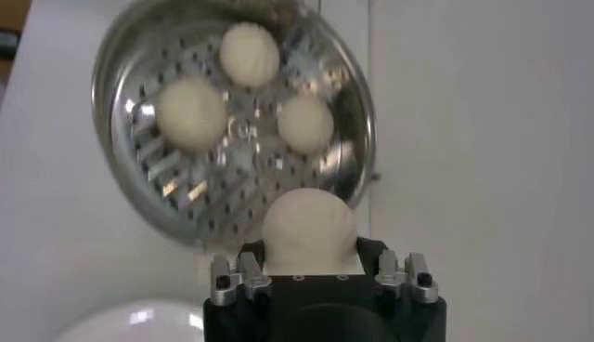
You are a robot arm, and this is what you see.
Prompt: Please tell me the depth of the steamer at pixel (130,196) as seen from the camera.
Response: approximately 298 mm

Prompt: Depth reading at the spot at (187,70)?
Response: approximately 360 mm

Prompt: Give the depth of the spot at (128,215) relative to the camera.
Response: approximately 436 mm

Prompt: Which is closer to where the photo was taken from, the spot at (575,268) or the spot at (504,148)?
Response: the spot at (575,268)

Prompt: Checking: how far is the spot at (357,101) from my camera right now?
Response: approximately 381 mm

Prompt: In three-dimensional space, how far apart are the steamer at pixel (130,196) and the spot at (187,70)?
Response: approximately 161 mm

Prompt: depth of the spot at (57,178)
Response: approximately 410 mm

